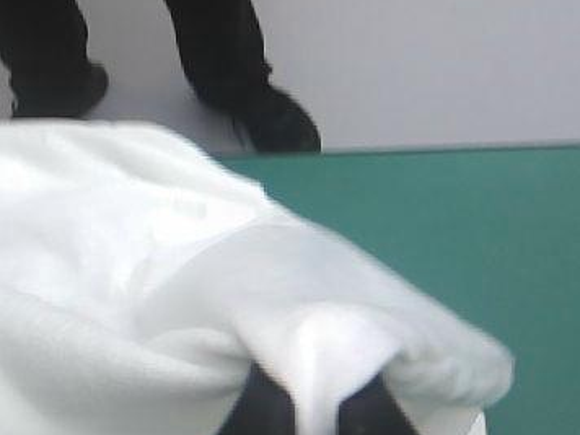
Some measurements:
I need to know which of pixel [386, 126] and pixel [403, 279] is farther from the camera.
pixel [386, 126]
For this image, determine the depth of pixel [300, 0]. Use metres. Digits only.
1.54
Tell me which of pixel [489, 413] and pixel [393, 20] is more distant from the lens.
pixel [393, 20]
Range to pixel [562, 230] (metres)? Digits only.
0.43
